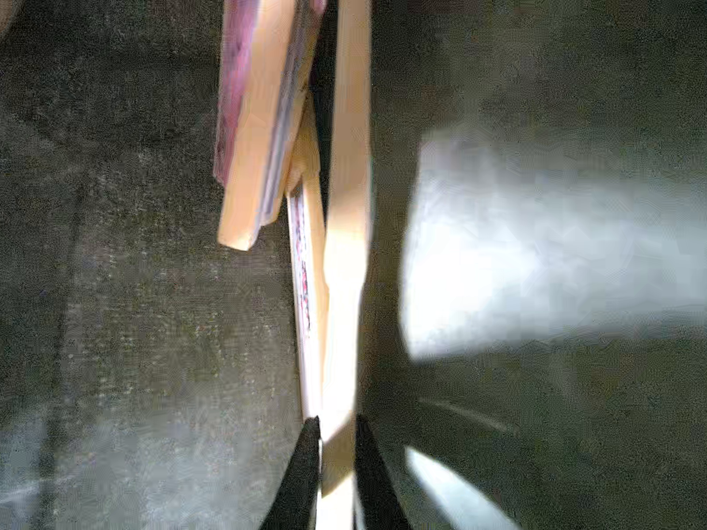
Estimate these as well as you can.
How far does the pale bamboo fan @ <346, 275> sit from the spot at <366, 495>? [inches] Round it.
2 inches.
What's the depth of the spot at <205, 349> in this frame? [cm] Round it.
11 centimeters.
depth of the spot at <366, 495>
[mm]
66 millimeters.
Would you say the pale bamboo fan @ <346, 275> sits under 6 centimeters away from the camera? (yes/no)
No.
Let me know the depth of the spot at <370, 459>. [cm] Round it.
8 centimeters.
